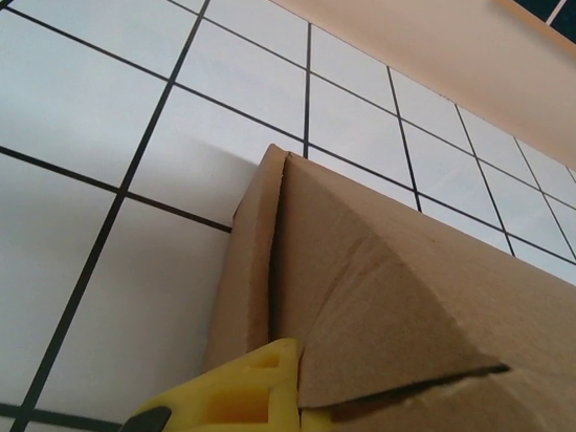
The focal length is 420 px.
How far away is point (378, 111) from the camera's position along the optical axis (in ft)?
1.250

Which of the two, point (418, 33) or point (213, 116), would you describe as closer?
point (213, 116)

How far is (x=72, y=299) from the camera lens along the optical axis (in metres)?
0.160

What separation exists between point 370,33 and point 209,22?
213 millimetres

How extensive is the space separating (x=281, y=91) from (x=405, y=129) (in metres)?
0.133

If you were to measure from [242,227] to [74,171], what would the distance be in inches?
3.31

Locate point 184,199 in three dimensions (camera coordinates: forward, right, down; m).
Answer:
(0.215, -0.054, -0.008)

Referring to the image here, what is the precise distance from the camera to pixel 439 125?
0.431 meters

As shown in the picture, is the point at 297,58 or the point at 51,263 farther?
the point at 297,58

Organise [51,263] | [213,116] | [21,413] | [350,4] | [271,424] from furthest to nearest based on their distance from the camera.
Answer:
[350,4], [213,116], [51,263], [21,413], [271,424]

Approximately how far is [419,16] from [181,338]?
437 millimetres

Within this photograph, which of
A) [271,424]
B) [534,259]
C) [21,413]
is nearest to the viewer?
[271,424]

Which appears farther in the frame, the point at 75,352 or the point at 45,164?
the point at 45,164

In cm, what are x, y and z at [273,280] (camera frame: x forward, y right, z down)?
(13.8, -0.5, 2.1)

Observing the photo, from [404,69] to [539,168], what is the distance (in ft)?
0.673

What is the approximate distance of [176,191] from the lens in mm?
215

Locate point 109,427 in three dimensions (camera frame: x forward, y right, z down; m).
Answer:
(0.141, -0.061, 0.072)

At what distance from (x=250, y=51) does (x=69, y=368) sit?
270 mm

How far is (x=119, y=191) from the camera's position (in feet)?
0.653

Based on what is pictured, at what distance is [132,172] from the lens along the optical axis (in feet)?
0.686

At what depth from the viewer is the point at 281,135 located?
0.288m

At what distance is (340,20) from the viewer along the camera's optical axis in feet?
1.501

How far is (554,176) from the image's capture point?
0.508 m
